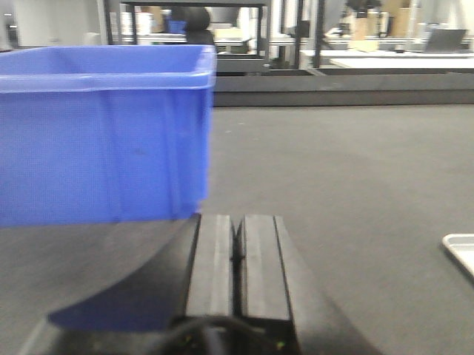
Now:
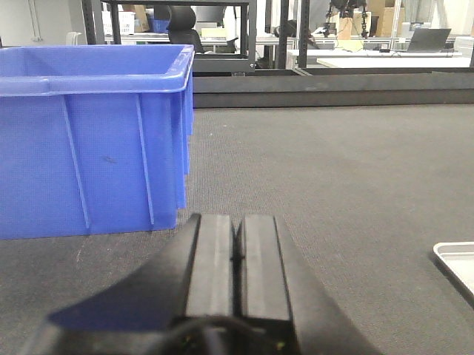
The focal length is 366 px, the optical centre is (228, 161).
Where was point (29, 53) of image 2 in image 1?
[59, 53]
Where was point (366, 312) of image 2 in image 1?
[379, 294]
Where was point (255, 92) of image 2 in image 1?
[270, 92]
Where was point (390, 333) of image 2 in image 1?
[401, 313]
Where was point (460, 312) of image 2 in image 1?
[467, 297]
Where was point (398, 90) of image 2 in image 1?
[412, 90]
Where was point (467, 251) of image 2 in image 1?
out of view
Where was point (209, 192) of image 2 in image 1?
[228, 185]
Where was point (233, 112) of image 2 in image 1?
[249, 110]
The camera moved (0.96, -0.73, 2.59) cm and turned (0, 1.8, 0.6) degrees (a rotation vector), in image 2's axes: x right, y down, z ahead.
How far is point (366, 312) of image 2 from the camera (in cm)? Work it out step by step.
In image 1: (379, 294)
Lens distortion: small
Without the rotation = (379, 294) rotated by (0, -1.8, -0.6) degrees = (367, 291)
Disparity in y = 291 − 312 = -21 px
Pixels from centre = 291 − 161 = 130 px
Depth = (focal length × move down − pixels from centre × move ahead) / disparity = (366 × (-0.73) − 130 × 2.59) / (-21) = (-267.18 − 336.7) / (-21) = -603.88 / (-21) = 28.8 cm
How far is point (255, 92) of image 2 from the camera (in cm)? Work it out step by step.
In image 1: (270, 92)
Lens distortion: small
Without the rotation = (270, 92) rotated by (0, -1.8, -0.6) degrees = (258, 92)
Disparity in x = 258 − 255 = 3 px, too small to triangulate
Depth ≈ 94.0 cm
